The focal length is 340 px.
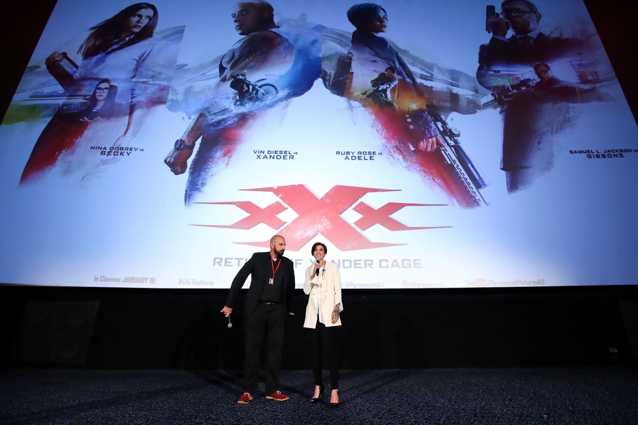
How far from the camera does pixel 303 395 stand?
223 cm

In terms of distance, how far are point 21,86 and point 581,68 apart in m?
6.29

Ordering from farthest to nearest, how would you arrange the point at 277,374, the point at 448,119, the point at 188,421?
the point at 448,119, the point at 277,374, the point at 188,421

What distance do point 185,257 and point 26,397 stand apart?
134 cm

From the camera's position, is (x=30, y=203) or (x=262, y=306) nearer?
(x=262, y=306)

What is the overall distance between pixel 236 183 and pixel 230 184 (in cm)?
5

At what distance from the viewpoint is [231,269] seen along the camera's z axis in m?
2.99

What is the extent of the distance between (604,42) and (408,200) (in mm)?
3272

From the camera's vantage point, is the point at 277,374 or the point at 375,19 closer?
the point at 277,374

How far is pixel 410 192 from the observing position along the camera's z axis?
323 cm

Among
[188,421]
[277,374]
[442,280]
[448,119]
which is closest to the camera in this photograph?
[188,421]

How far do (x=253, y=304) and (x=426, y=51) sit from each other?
3.40m

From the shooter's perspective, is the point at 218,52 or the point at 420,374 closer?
the point at 420,374

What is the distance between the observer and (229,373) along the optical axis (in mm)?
3148

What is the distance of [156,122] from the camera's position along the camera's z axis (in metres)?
3.55

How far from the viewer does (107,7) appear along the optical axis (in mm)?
4281

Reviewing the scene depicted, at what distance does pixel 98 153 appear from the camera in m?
3.43

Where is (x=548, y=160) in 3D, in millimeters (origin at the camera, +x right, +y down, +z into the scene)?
(2246, -513, 3312)

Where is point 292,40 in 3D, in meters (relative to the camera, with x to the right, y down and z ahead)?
(-0.30, -2.00, 3.92)

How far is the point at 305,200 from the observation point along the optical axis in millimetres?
3219

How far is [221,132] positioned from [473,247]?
2684mm

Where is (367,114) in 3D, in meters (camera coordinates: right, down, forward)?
(0.51, -1.02, 3.53)

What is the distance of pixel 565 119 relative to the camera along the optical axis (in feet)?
11.4
